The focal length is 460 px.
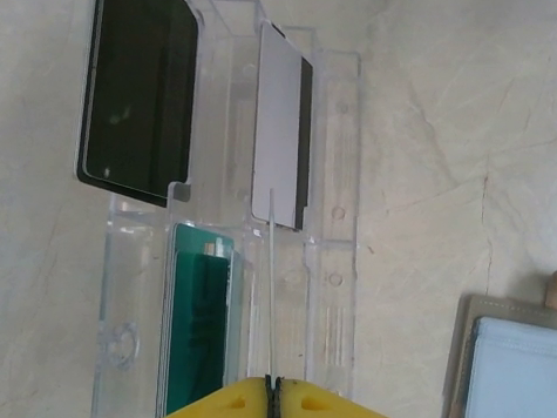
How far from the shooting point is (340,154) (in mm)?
265

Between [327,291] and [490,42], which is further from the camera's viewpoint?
[490,42]

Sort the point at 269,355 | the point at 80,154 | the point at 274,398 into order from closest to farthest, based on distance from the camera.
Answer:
1. the point at 274,398
2. the point at 80,154
3. the point at 269,355

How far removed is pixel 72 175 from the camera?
0.271 meters

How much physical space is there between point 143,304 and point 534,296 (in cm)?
21.5

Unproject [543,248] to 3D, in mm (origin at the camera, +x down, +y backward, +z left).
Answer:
(22, -252, -146)

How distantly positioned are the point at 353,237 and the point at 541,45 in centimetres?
15.7

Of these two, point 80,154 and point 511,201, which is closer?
point 80,154

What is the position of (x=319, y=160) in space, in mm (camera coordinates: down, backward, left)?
(-27, -265, -23)

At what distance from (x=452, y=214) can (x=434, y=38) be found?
105mm

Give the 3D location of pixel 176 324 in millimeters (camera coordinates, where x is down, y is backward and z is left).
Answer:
(41, -162, 36)

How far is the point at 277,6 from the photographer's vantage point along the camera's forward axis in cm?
28.3

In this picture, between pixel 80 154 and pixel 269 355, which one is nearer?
pixel 80 154

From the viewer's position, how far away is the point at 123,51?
0.533 feet

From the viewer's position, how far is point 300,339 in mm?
249

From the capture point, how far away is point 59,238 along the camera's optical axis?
26.5 cm

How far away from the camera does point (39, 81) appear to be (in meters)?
0.282

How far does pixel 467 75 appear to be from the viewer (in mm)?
270

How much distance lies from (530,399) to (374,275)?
99 millimetres

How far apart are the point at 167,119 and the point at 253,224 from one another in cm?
5.5

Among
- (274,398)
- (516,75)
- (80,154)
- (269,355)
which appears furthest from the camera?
(516,75)

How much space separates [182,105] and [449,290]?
0.170 metres

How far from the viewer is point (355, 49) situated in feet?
0.906
